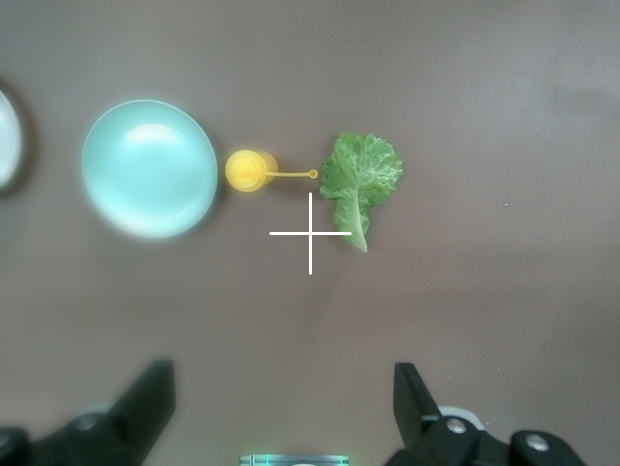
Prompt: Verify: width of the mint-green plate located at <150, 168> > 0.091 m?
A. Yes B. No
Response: A. Yes

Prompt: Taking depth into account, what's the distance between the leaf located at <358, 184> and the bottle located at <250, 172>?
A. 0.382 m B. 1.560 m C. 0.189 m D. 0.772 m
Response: C. 0.189 m

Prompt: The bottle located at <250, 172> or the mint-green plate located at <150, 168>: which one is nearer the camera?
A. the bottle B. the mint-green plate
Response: A. the bottle

